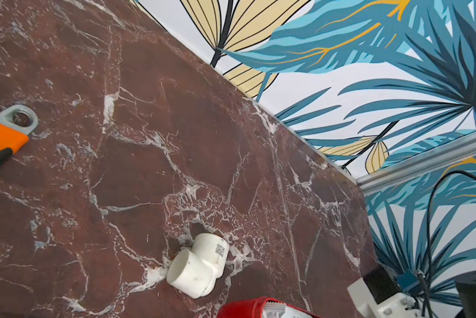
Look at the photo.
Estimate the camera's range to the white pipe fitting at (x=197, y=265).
Depth: 288mm.

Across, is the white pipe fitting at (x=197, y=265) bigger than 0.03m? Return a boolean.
True

